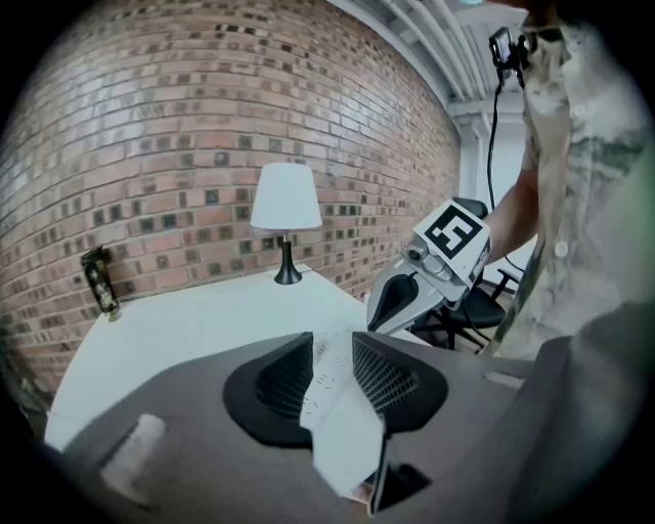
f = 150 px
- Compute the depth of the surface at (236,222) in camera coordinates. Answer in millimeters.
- 464 millimeters.
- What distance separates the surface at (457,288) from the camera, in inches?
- 5.8 inches.
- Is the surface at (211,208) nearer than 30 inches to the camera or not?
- Yes.
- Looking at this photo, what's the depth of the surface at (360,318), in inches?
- 13.6 inches.
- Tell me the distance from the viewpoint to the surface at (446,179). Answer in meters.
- 1.434 meters.
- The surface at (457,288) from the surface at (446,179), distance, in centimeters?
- 203.7 centimeters.
